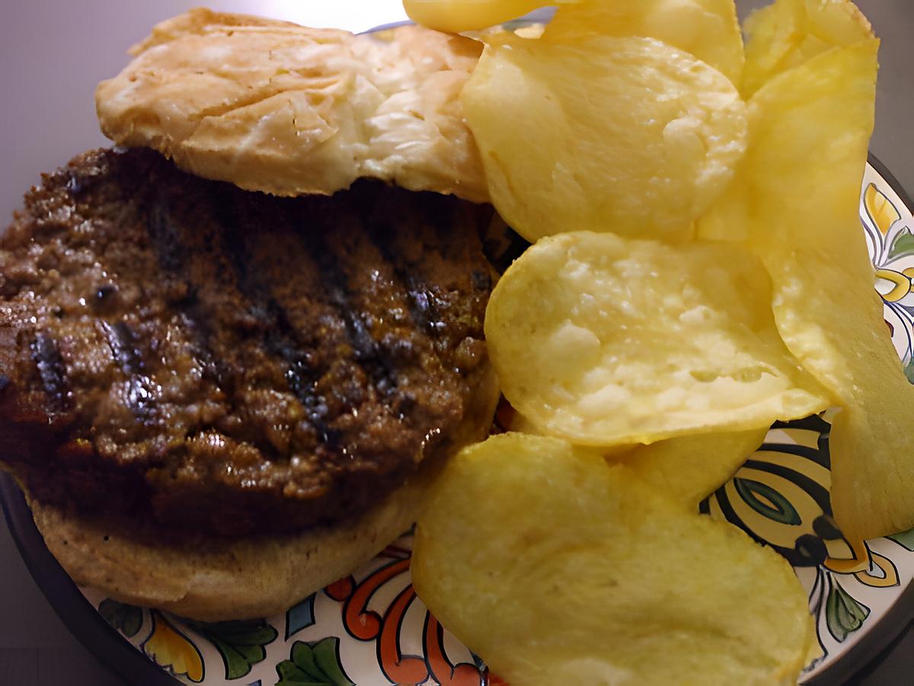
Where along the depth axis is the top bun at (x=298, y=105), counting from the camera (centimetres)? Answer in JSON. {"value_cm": 22.6}
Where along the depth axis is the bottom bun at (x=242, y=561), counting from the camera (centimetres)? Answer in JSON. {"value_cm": 22.1}
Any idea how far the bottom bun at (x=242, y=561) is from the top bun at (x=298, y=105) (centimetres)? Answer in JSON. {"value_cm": 10.1}
